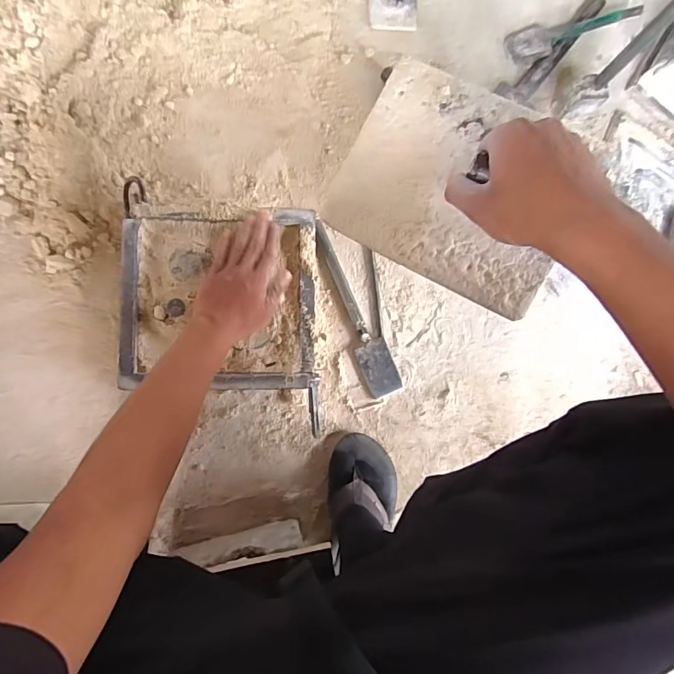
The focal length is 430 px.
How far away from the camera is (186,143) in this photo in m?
0.69

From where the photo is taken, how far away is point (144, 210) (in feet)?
1.79

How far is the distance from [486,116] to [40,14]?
659 millimetres

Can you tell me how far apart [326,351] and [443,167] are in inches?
14.35

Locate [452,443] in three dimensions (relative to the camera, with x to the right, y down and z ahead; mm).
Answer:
(189, 177, 702)

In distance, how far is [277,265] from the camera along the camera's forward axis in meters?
0.56

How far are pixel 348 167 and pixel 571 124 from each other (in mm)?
602

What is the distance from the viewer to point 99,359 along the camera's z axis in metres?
0.63

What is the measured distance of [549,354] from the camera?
0.75 m

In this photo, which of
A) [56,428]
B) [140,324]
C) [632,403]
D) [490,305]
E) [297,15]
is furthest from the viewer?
[297,15]

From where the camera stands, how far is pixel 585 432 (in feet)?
1.01

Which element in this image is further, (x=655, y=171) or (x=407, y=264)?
(x=655, y=171)

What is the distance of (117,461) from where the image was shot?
11.62 inches

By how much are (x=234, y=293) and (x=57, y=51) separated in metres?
0.48

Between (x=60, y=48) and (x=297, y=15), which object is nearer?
(x=60, y=48)

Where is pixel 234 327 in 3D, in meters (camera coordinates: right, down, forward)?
(-0.122, -0.010, 0.503)

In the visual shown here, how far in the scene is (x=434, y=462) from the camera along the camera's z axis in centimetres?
69.5

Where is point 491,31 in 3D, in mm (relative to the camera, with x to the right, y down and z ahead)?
(276, -544, 784)

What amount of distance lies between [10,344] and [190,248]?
1.040 ft

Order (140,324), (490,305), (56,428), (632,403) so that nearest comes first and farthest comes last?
(632,403) → (490,305) → (140,324) → (56,428)

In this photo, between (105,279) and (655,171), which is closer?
(105,279)

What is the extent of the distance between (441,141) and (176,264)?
1.151 feet

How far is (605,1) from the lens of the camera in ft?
2.64
